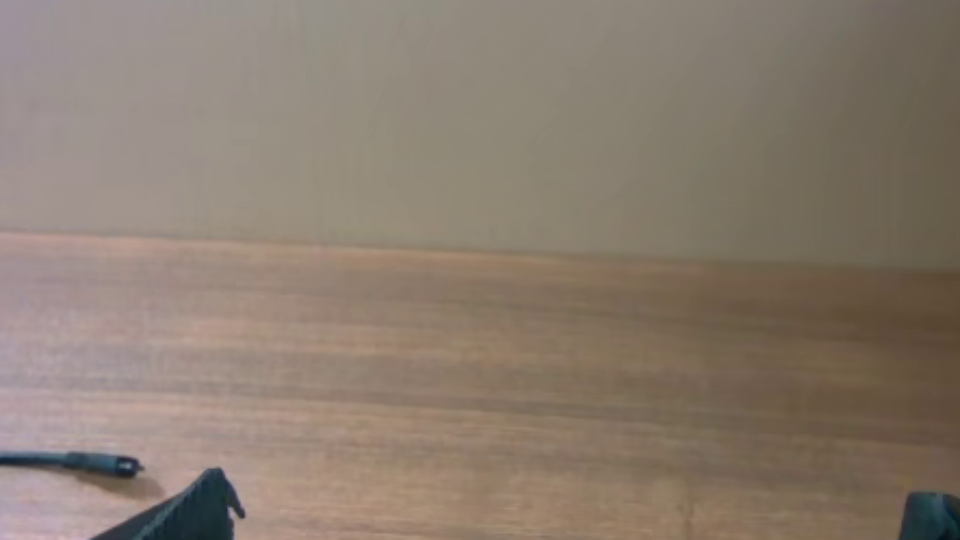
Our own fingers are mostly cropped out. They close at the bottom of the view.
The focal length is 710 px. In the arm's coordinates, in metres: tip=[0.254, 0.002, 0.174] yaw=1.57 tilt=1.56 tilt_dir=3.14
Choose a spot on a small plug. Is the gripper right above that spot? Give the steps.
Small plug: pixel (102, 463)
Where the gripper would land: below the image
Offset right in the image ≈ -0.234 m
Offset up in the image ≈ 0.208 m
Image right, in the arm's axes = (cos(yaw), sin(yaw)) = (cos(1.57), sin(1.57)) = (0.001, 1.000)
Image up, in the arm's axes = (-sin(yaw), cos(yaw)) = (-1.000, 0.001)
Move = offset right * image right + offset up * image up = -0.234 * (0.001, 1.000) + 0.208 * (-1.000, 0.001) = (-0.208, -0.234) m
Goal = tip + move = (0.254, 0.002) + (-0.208, -0.234) = (0.046, -0.232) m
Distance to move = sqrt((-0.208)^2 + (-0.234)^2) = 0.313 m
Lined up (within 0.02 m)? 0.313 >= 0.02, so no
